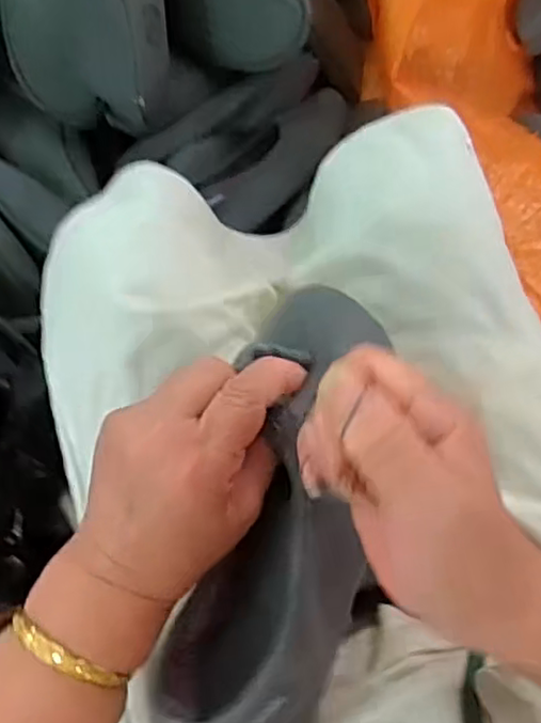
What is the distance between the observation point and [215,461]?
28.9 cm

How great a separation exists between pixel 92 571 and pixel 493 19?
774mm

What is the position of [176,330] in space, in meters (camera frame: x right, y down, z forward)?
(-0.054, -0.017, 0.410)

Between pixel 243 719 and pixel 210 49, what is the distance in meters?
0.631

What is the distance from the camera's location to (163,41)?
679 millimetres

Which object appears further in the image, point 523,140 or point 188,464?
point 523,140

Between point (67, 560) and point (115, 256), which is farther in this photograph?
point (115, 256)

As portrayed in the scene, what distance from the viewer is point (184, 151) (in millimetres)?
730

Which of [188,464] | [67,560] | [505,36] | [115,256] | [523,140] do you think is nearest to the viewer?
[188,464]

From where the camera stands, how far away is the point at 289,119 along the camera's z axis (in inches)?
28.96

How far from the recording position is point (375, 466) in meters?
0.225

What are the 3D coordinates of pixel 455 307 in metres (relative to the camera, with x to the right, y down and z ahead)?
(0.113, -0.032, 0.408)

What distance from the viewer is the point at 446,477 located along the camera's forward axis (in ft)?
0.731

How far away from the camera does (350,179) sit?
0.453 meters

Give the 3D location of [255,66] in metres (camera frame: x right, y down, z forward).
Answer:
(-0.012, -0.293, 0.709)

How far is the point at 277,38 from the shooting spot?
0.690 meters

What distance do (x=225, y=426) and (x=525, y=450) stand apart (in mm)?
200

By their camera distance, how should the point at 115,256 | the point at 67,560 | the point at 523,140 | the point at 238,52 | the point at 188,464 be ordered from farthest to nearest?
1. the point at 238,52
2. the point at 523,140
3. the point at 115,256
4. the point at 67,560
5. the point at 188,464

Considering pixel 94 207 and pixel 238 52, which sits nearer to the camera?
pixel 94 207

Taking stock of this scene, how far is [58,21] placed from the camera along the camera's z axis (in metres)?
0.654

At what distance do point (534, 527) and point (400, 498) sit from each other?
20.5 cm

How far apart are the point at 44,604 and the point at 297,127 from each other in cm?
57.0
